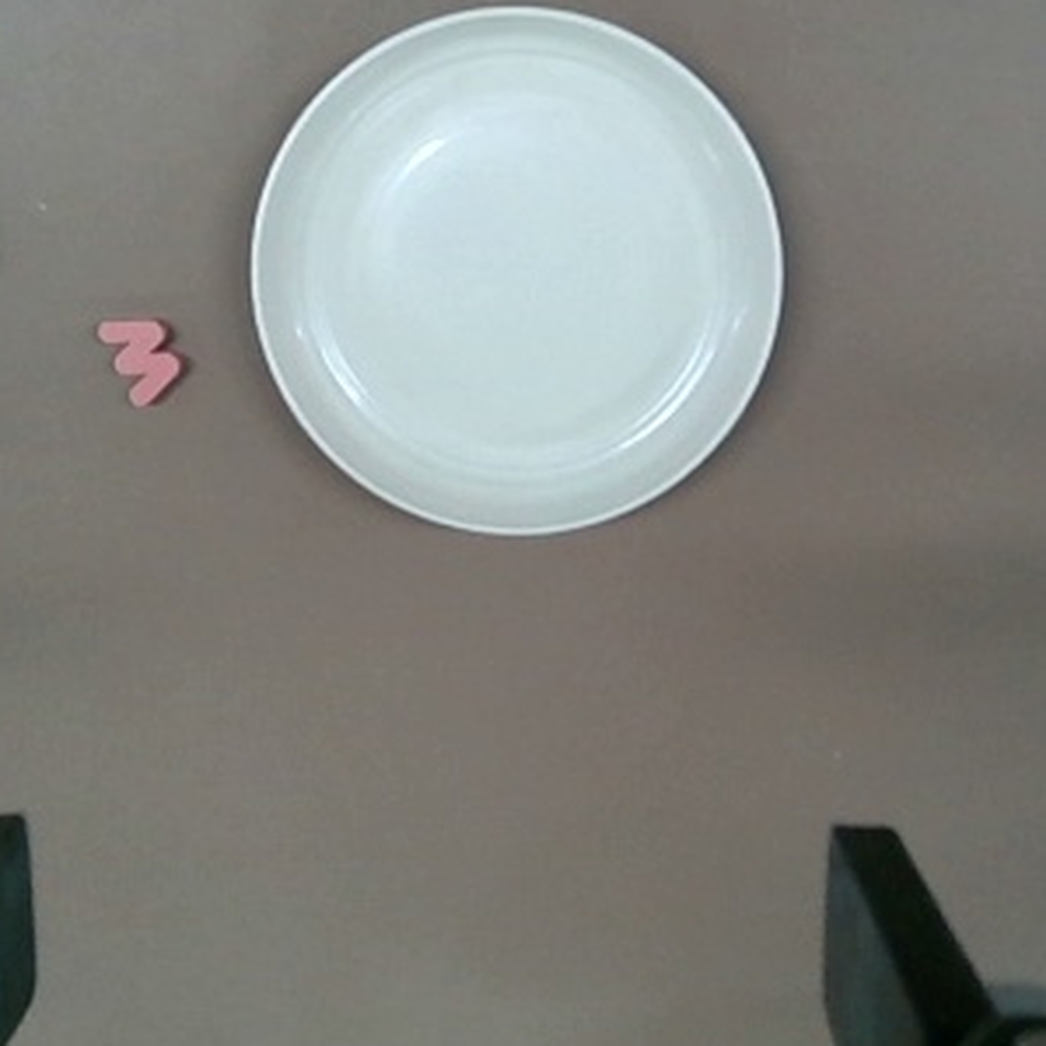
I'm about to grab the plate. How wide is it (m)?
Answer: 0.198 m
